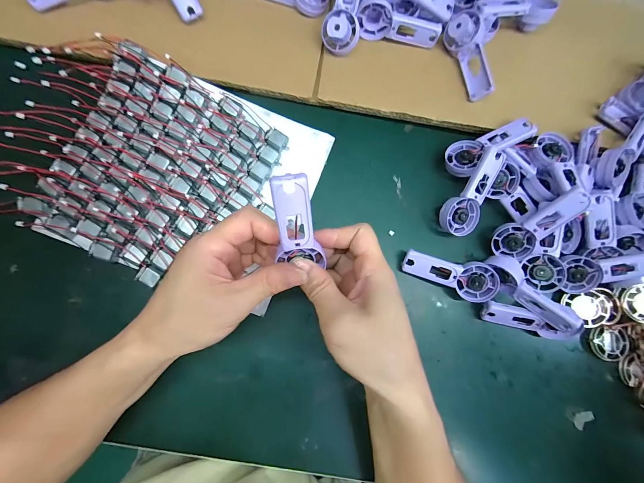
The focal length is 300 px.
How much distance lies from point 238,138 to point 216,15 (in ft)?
0.494

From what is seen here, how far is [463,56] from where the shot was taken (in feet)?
1.099

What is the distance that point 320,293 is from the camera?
0.212 meters

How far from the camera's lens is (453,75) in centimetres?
33.5

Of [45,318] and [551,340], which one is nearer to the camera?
[45,318]

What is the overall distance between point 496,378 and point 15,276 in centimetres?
49.3

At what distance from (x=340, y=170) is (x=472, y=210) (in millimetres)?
149

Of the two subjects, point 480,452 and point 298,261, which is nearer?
point 298,261

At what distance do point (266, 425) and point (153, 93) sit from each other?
35.4cm

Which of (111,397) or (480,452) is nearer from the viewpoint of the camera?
(111,397)

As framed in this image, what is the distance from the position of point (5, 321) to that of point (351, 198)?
1.177ft

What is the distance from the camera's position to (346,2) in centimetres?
32.5

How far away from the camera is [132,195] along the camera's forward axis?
0.292m

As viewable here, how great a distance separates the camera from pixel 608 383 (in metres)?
0.320

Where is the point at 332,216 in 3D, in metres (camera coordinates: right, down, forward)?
(0.011, -0.028, 0.333)

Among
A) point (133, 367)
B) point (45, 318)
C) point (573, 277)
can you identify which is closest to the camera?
point (133, 367)

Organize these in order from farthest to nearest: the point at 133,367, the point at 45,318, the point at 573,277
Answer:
1. the point at 573,277
2. the point at 45,318
3. the point at 133,367

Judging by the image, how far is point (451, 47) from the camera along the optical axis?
1.100 ft

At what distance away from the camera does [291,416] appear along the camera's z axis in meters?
0.293

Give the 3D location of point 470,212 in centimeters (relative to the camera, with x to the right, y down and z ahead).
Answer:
(15.8, -3.0, 31.7)

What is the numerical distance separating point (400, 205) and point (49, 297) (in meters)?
0.366

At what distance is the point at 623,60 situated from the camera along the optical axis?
13.87 inches

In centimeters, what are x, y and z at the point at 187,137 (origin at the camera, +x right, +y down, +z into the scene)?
(-14.1, -10.9, 31.0)
